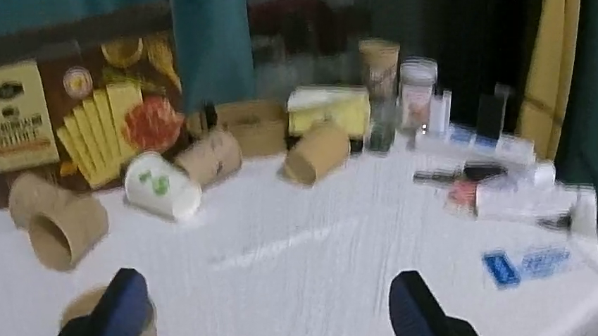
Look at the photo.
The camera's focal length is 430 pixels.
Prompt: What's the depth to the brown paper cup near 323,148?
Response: Roughly 59.0 cm from the viewpoint.

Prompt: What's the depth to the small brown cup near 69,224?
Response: Roughly 44.1 cm from the viewpoint.

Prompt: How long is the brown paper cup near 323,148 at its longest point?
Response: 10.1 cm.

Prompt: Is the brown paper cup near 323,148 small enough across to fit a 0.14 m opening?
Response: Yes.

